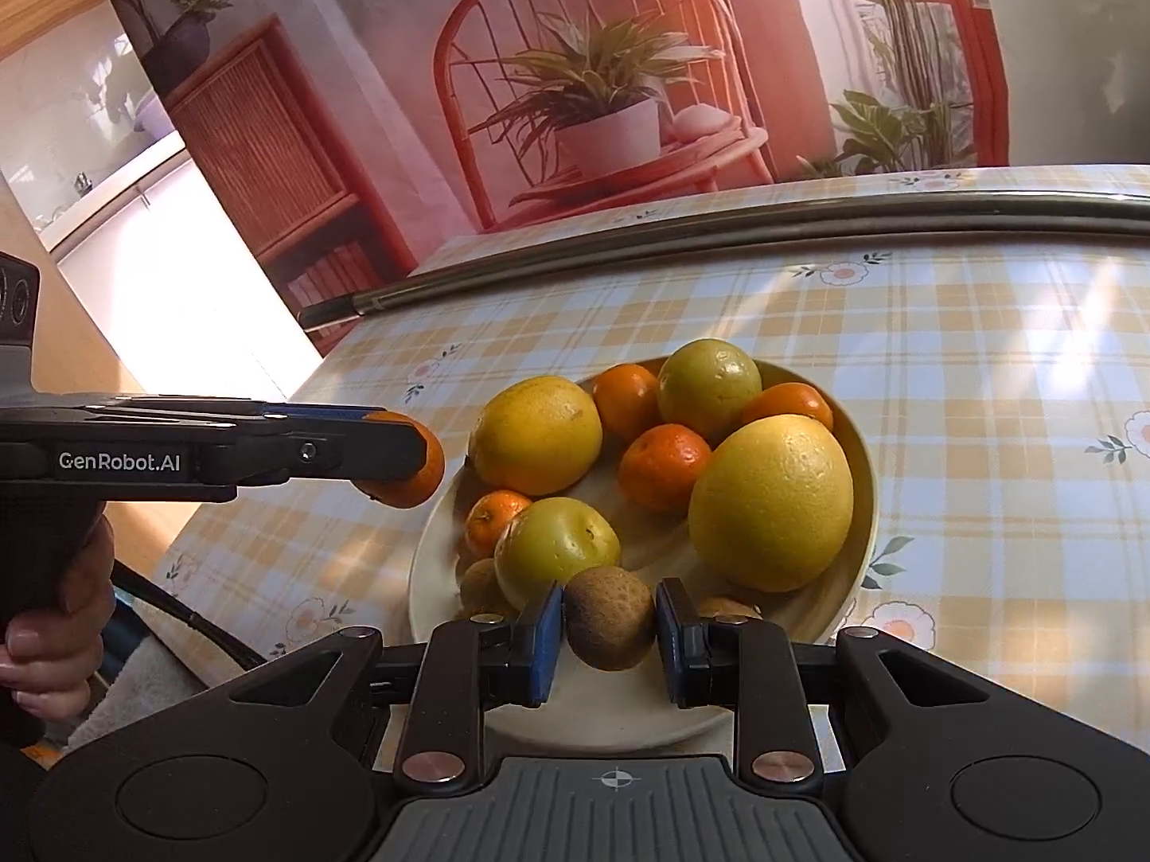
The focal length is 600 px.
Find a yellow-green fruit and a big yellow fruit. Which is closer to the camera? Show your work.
Yellow-green fruit: at (709, 380), depth ≈ 24.7 cm
Big yellow fruit: at (771, 502), depth ≈ 18.2 cm
Depths: 18.2 < 24.7
Closer: big yellow fruit
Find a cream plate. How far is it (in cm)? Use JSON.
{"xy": [594, 711], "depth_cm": 18.8}
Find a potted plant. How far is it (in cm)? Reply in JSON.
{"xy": [594, 89], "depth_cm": 65.9}
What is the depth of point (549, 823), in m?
0.050
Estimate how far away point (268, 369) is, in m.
1.216
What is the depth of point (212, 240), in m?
1.036
